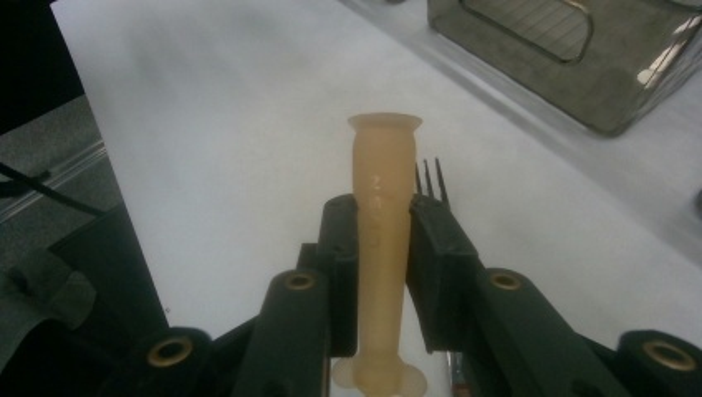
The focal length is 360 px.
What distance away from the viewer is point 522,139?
0.671 feet

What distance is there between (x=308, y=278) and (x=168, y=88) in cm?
27.8

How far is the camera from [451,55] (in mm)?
246

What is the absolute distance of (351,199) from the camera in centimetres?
9.1

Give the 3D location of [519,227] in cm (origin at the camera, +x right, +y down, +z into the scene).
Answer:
(8.5, 1.5, 18.1)

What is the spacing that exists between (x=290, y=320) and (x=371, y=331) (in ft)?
0.106

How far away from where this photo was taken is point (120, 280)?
327 mm

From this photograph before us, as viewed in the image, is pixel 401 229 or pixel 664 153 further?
pixel 664 153

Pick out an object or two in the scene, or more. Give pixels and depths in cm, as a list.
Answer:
- small spool-shaped holder (381, 224): 8.4 cm

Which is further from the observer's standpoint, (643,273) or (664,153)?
(664,153)

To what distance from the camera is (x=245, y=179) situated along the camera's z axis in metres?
0.227

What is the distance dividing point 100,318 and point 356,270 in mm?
326

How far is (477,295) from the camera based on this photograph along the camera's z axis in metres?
0.067

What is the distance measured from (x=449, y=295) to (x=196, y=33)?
1.091ft

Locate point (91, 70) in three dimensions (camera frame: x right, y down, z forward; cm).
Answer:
(-23.0, -11.4, 31.8)

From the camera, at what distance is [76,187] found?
45.57 inches

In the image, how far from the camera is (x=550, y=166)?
19.3 centimetres

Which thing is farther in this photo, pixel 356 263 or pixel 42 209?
pixel 42 209
